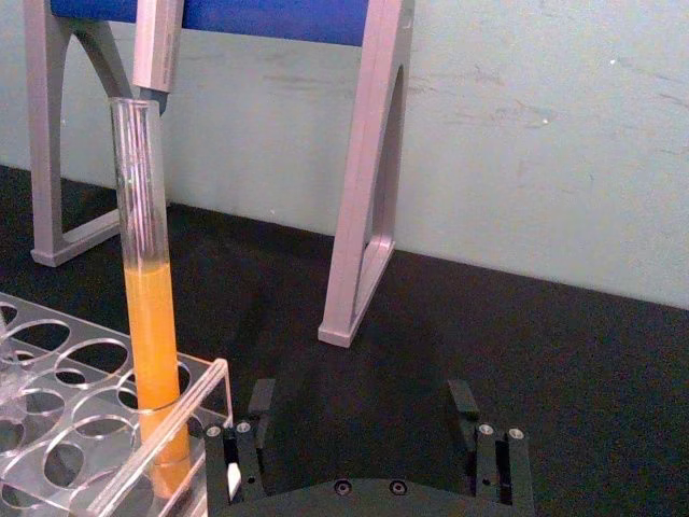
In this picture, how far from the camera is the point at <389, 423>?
26.7 cm.

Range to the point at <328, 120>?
43.2 cm.

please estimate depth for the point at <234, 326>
33.6 cm.

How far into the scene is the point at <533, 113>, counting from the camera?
37.3 cm.

